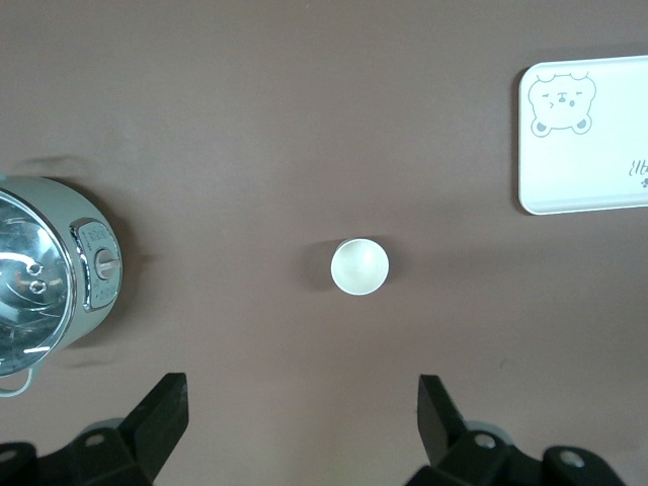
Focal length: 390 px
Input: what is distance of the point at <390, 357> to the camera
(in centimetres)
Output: Approximately 63.6 cm.
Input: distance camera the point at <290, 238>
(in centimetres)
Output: Estimated at 59.9 cm.
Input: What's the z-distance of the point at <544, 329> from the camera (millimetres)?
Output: I'd estimate 639 mm.
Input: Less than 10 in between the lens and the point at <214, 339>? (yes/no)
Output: No.
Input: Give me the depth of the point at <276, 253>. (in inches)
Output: 23.7 in from the camera.
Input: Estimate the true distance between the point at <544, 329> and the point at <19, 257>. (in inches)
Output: It's about 30.8 in.
